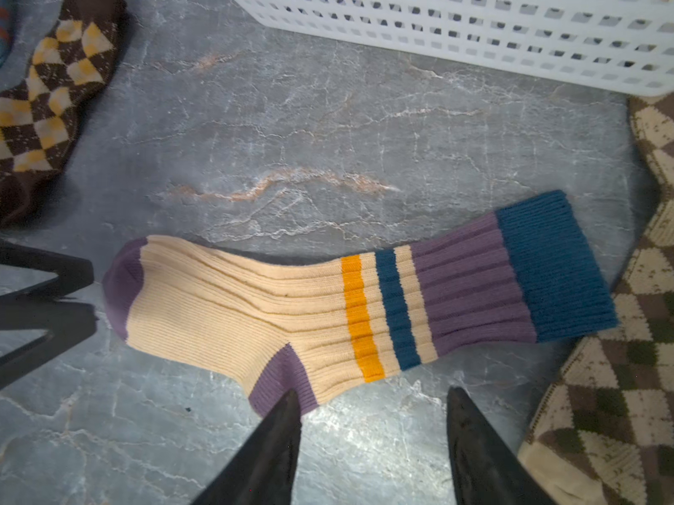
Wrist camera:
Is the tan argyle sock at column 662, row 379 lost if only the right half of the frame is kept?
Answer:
no
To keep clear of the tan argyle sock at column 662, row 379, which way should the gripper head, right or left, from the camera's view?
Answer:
left
